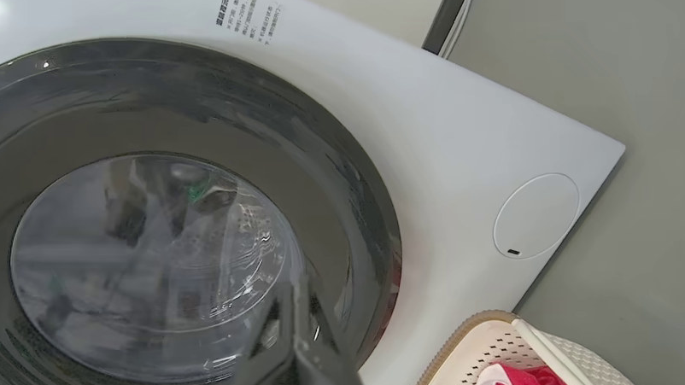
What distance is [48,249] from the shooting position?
374 millimetres

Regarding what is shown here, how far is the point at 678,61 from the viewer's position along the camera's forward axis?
51.5cm

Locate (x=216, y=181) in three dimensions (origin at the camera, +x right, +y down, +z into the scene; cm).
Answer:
(-12.3, -1.1, 40.0)

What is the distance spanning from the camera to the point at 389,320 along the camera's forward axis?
0.483 metres

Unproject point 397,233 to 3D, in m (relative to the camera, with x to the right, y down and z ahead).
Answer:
(0.055, 0.042, 0.433)

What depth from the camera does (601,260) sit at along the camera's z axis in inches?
20.43

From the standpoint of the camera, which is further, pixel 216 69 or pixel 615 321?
pixel 615 321

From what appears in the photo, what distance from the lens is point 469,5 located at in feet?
3.186

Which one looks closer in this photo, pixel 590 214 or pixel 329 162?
pixel 329 162

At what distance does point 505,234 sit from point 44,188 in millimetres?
498

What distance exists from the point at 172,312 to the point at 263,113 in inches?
10.90

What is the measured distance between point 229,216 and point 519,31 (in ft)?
2.042

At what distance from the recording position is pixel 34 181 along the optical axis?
327 millimetres

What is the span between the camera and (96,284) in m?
0.420

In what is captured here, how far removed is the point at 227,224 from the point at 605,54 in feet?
1.766

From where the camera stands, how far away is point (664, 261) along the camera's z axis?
45.8 cm

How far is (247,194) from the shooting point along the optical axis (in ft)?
1.356

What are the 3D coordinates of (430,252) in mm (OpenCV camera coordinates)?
(104, 73, 512)

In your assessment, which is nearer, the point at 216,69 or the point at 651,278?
the point at 216,69

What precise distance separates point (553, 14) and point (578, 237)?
0.366m

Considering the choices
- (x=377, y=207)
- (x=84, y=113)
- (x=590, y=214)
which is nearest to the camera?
(x=84, y=113)

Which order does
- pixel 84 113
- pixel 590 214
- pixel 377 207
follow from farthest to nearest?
pixel 590 214
pixel 377 207
pixel 84 113

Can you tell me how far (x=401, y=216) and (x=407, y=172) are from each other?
0.053 metres
